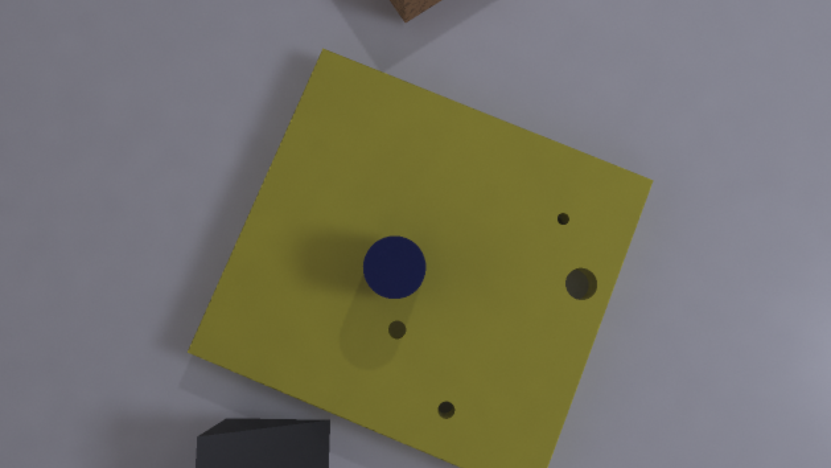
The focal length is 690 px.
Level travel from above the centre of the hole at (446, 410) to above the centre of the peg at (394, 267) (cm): 5.6
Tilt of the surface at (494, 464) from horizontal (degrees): 0
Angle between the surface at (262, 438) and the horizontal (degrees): 42
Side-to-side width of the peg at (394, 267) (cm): 2.2
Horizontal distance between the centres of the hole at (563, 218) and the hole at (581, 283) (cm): 2.6
